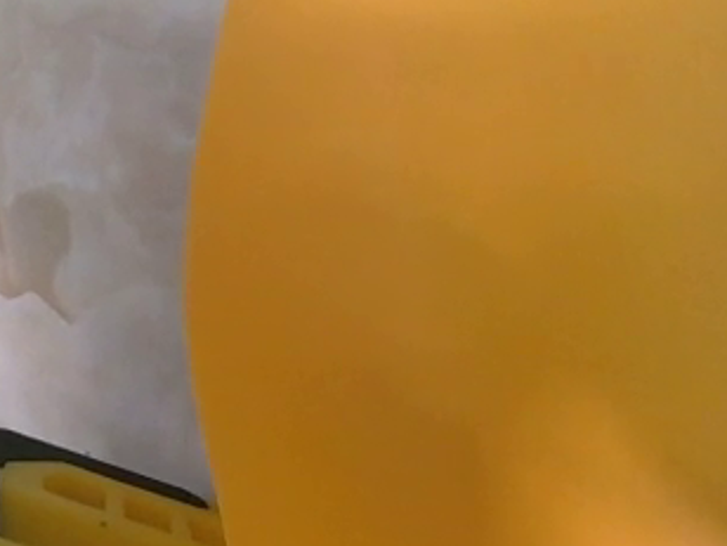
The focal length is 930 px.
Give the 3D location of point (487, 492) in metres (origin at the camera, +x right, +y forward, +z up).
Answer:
(0.017, 0.131, -0.030)

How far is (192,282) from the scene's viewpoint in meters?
0.168

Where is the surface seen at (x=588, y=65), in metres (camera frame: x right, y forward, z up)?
(0.028, 0.119, 0.026)

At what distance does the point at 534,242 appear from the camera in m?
0.125

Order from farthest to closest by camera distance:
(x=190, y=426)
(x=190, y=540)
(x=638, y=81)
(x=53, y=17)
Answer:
(x=53, y=17)
(x=190, y=426)
(x=190, y=540)
(x=638, y=81)

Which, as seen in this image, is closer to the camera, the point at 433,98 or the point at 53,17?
the point at 433,98

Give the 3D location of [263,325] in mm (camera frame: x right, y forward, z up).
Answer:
(-17, 157, -9)

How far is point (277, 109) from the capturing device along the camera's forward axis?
0.153 meters

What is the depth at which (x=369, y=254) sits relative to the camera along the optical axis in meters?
0.142

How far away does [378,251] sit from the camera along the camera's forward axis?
0.141 m

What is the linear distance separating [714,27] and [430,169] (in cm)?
4.2

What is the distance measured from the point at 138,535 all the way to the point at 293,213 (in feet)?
0.182

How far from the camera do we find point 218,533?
149mm

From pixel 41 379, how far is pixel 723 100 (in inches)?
6.02

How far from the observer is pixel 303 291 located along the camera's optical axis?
151 millimetres

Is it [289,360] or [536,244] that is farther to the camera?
[289,360]

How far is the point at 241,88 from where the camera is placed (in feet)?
0.519

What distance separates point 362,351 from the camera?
0.144 meters

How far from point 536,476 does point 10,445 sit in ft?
0.269

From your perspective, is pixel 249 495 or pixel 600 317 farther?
pixel 249 495

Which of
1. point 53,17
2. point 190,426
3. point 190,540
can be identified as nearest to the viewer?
point 190,540

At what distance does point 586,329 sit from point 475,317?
0.016 metres

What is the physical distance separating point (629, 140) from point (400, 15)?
0.040m
